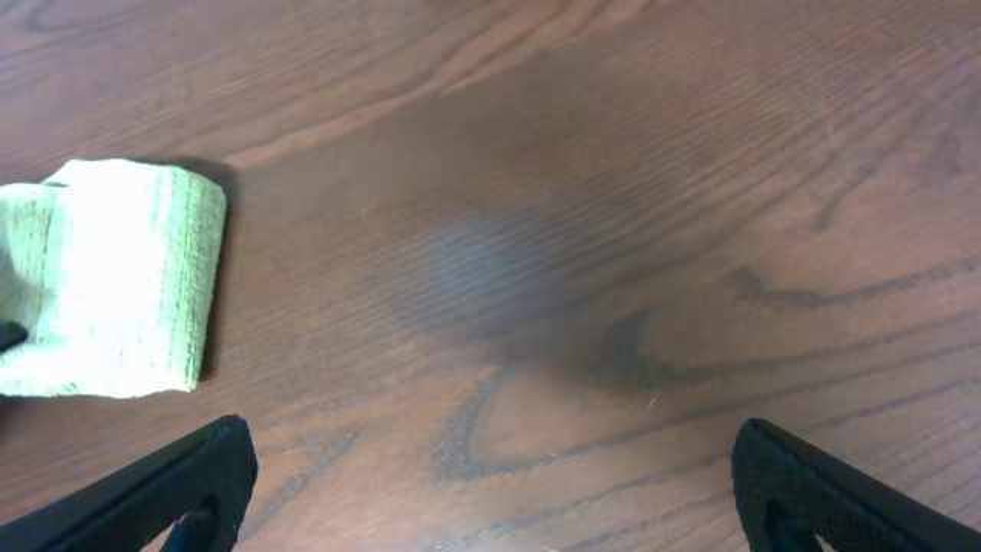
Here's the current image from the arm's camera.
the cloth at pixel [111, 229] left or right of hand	left
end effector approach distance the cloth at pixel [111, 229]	18.6 centimeters
